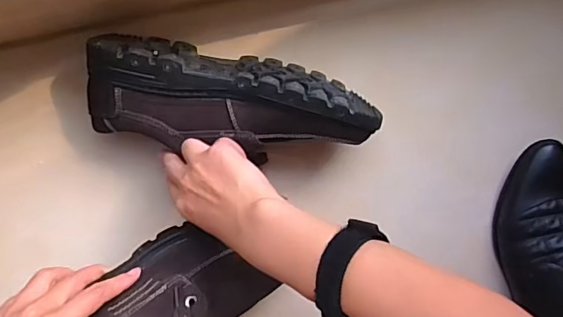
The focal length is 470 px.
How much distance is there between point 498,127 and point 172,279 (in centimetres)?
40.8

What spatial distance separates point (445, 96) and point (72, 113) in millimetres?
446

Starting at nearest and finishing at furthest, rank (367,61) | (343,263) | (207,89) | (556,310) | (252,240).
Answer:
(343,263) < (252,240) < (207,89) < (556,310) < (367,61)

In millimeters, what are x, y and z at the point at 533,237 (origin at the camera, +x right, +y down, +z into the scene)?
(284, 89, 515)

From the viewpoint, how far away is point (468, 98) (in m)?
0.58

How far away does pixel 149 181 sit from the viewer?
1.762ft

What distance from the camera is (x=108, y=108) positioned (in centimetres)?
46.4

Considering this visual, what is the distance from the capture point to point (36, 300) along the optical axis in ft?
1.29

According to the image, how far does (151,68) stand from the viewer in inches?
17.27

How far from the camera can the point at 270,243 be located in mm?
342

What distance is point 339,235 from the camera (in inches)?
12.50

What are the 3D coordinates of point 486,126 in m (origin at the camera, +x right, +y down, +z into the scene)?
(0.254, -0.039, 0.562)

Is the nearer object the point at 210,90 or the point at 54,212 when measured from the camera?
the point at 210,90

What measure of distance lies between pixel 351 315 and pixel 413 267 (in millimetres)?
50

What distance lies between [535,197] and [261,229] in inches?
13.74

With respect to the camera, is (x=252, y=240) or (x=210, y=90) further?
(x=210, y=90)

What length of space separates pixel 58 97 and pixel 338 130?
1.009 feet

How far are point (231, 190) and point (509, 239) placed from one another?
34.8cm

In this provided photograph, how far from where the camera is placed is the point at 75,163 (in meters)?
0.55

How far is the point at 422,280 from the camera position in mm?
269

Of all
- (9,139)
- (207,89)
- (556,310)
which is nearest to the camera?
(207,89)

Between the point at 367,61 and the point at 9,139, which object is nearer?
the point at 9,139

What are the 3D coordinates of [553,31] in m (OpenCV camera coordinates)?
(0.334, -0.155, 0.546)
